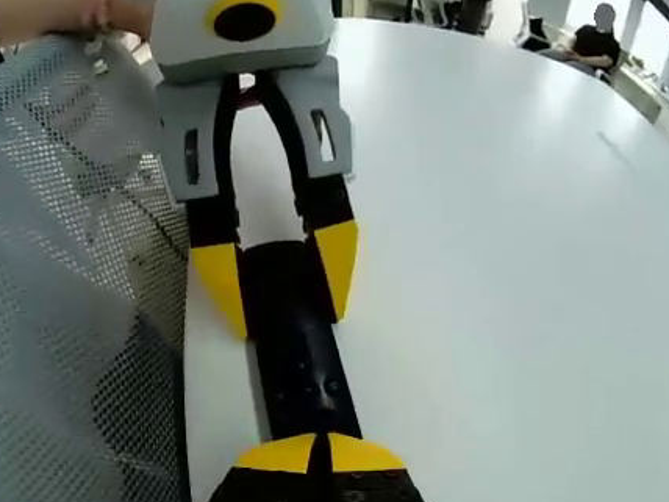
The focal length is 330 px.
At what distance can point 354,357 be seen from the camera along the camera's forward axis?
0.522 ft

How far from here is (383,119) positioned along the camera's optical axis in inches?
12.00

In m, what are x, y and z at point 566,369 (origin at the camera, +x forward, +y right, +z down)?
(0.156, 0.144, 0.069)

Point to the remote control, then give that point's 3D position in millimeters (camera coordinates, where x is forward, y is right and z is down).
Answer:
(299,343), at (147, -16, 42)

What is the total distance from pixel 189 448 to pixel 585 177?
0.431 metres

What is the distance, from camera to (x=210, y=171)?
0.139 meters

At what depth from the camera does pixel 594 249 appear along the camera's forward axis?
22.2 centimetres

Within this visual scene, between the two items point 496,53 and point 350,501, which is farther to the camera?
point 496,53

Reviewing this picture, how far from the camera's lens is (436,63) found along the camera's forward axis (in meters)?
0.448

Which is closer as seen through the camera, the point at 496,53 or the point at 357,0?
the point at 496,53

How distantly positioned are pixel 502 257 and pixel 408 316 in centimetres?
8.7

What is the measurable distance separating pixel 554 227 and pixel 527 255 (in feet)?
0.179

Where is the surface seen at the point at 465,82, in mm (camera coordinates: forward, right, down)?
(407, 190, -246)

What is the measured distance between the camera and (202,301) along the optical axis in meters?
0.171

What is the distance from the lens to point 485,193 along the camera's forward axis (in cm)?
24.7

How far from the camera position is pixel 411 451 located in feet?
0.428

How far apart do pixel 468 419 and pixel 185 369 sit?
0.146 m

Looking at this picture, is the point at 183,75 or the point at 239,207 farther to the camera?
the point at 239,207
